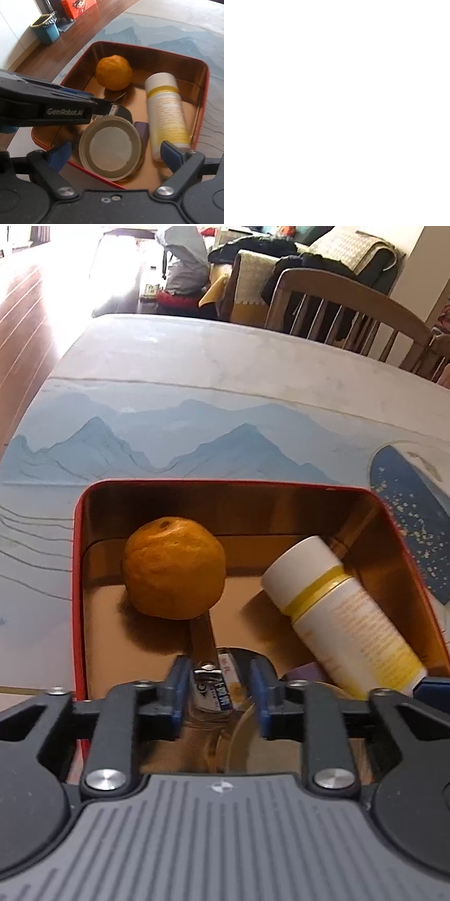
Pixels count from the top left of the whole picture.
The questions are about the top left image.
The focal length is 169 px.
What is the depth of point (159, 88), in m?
0.20
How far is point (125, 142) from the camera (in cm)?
19.0
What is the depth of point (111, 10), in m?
1.92
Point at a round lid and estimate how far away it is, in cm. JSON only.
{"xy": [110, 148], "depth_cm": 19.1}
